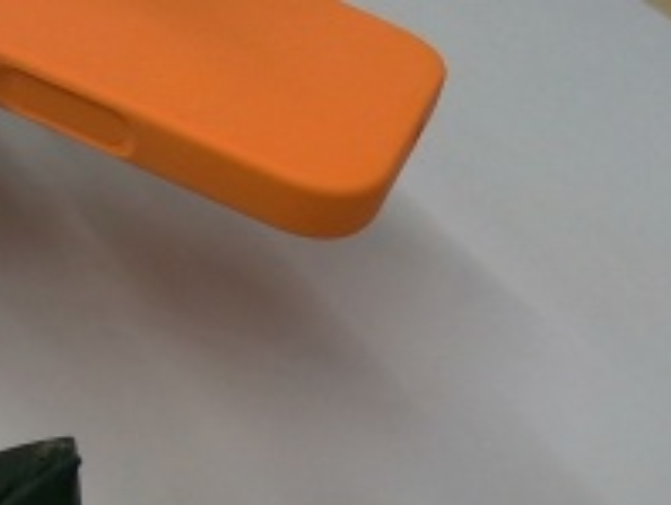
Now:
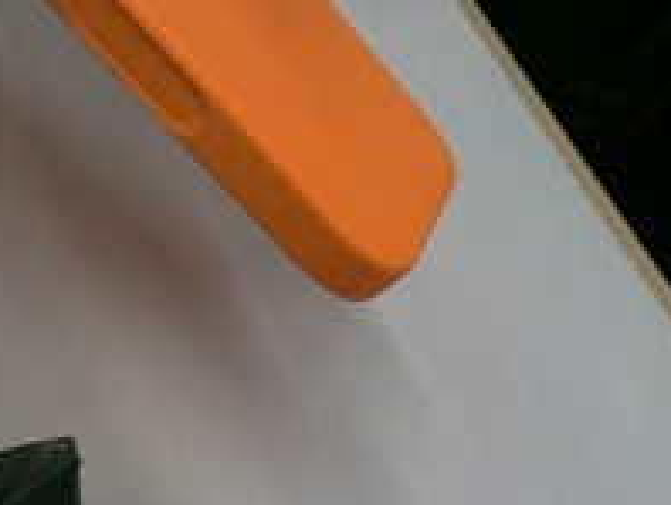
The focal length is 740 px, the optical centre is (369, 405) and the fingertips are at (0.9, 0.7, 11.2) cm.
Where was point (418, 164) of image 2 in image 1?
[385, 80]
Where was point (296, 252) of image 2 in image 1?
[268, 216]
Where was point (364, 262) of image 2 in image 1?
[328, 197]
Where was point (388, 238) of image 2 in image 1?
[349, 165]
